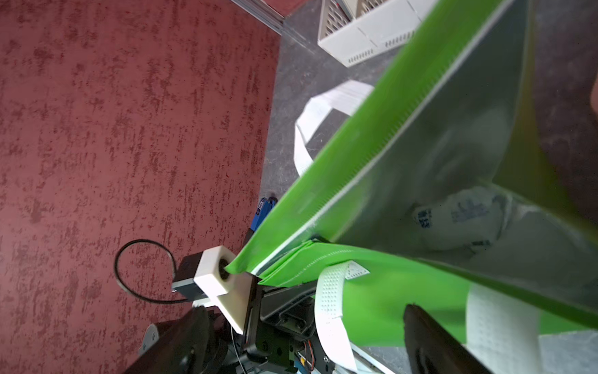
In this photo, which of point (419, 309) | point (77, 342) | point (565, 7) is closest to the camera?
point (419, 309)

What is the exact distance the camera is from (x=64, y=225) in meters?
0.477

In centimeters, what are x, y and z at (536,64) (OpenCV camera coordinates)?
(27.3, -13.1, 26.2)

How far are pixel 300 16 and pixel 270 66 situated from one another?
6.67 inches

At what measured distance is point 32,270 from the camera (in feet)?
1.486

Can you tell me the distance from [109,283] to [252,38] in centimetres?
72.1

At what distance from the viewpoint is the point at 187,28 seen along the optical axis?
598 millimetres

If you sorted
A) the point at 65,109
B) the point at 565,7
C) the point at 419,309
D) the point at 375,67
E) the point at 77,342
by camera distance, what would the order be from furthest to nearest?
the point at 77,342 → the point at 65,109 → the point at 375,67 → the point at 565,7 → the point at 419,309

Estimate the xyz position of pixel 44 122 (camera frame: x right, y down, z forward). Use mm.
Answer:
(-495, -116, 451)

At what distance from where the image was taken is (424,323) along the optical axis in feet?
0.245

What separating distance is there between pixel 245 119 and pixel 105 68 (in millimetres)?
332

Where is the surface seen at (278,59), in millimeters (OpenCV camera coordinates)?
(-62, -362, 704)

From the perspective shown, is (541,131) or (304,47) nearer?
(541,131)

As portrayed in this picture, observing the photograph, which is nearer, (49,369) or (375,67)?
(375,67)

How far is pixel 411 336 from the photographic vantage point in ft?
0.273

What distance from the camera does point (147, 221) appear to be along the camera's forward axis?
56.9 centimetres

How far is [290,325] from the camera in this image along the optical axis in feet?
0.760

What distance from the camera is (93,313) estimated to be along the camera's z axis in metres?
0.514

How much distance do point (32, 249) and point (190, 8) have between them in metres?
0.611

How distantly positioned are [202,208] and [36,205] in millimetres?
313

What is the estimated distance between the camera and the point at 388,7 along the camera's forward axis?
1.063ft

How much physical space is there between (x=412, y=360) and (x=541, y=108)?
0.318 metres
